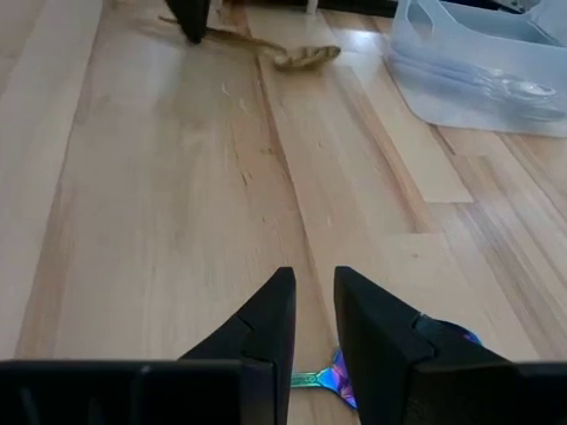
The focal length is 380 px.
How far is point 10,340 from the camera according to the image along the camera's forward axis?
156 millimetres

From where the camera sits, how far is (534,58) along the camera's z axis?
0.940 feet

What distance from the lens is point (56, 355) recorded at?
15.6 cm

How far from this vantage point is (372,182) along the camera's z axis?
0.879 ft

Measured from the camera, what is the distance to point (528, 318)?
0.218 meters

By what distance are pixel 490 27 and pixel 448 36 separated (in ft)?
0.560

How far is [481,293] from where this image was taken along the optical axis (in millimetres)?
222

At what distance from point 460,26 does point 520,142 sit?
0.131 metres

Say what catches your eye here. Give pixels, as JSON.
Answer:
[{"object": "iridescent purple-blue spoon", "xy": [339, 378]}]

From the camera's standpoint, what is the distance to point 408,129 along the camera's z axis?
0.321 m

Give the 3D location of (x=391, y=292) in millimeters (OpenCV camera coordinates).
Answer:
(59, 44, 211)

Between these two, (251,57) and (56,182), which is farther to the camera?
(251,57)

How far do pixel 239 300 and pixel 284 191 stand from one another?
0.082 metres

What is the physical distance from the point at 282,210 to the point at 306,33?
9.84 inches

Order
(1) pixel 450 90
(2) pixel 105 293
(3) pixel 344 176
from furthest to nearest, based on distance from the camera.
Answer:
1. (1) pixel 450 90
2. (3) pixel 344 176
3. (2) pixel 105 293

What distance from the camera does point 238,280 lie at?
0.196 metres

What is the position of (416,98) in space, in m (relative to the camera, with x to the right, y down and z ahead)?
(0.119, -0.102, 0.343)

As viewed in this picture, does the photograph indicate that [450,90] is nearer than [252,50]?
Yes
